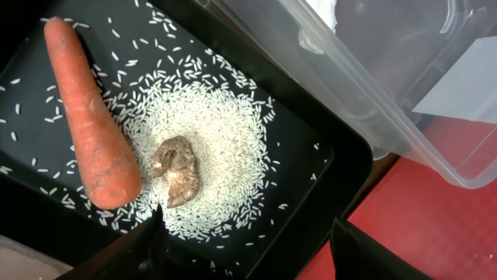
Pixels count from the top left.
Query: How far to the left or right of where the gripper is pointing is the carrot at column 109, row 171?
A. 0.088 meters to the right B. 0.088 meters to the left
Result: B. 0.088 meters to the left
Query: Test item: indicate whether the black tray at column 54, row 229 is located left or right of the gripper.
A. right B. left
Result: B. left
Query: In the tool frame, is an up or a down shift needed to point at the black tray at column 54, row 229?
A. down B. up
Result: A. down
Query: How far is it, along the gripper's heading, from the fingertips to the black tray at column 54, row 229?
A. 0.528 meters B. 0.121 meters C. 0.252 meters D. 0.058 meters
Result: D. 0.058 meters
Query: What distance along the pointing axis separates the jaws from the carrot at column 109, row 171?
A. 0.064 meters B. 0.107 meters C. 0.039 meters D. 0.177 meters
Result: A. 0.064 meters
